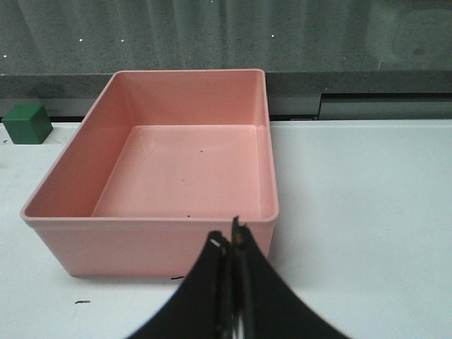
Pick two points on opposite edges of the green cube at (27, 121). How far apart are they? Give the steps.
True span ≈ 6.5 cm
Edge pixels: (27, 104), (27, 143)
Span in pixels = 143 - 104 = 39 px
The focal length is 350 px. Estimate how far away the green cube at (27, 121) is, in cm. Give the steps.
Distance = focal length * true span / span in pixels = 350 * 6.5 / 39 = 58.3 cm
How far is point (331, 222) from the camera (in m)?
0.431
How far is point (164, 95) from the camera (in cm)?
57.4
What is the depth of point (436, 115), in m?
0.604
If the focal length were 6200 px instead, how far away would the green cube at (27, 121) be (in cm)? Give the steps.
Distance = focal length * true span / span in pixels = 6200 * 6.5 / 39 = 1033.3 cm
